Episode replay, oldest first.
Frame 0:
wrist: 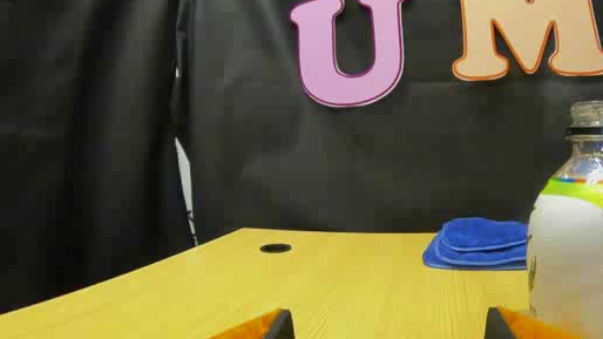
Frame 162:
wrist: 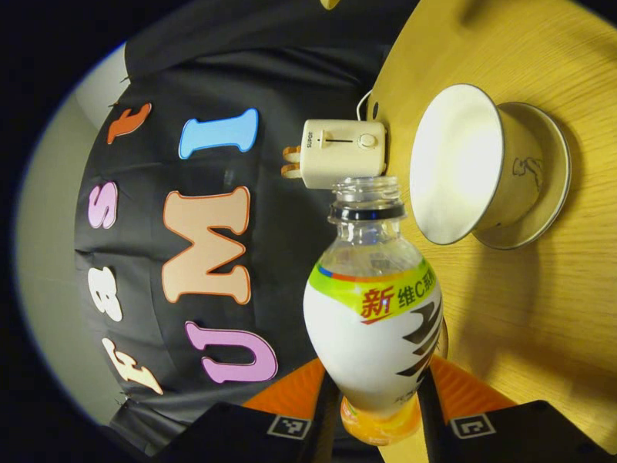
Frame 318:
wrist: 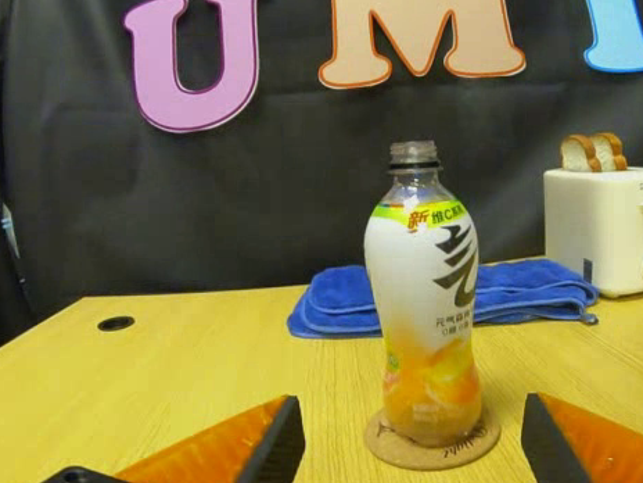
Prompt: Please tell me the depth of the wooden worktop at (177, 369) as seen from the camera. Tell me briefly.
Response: The wooden worktop at (177, 369) sits 16.6 inches from the camera.

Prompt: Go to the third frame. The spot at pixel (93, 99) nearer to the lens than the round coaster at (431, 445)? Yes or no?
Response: no

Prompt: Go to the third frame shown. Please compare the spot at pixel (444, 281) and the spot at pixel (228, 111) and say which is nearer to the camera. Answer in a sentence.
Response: Of the spot at pixel (444, 281) and the spot at pixel (228, 111), the shallower in depth is the spot at pixel (444, 281).

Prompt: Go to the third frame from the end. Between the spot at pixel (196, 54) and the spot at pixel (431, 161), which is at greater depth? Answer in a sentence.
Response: Between the spot at pixel (196, 54) and the spot at pixel (431, 161), the object deeper in the scene is the spot at pixel (196, 54).

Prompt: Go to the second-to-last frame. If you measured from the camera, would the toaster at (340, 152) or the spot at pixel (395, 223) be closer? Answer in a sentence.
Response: Looking at the toaster at (340, 152) and the spot at pixel (395, 223), what sits nearer the lens is the spot at pixel (395, 223).

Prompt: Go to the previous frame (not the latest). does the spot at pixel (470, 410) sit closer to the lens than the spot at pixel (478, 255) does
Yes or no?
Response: yes

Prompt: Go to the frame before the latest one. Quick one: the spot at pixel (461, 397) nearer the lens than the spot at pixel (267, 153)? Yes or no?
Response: yes

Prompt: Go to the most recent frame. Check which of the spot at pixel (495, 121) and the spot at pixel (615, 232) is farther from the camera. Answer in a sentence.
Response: Ranking the spot at pixel (495, 121) and the spot at pixel (615, 232) by depth, the farther comes out as the spot at pixel (495, 121).

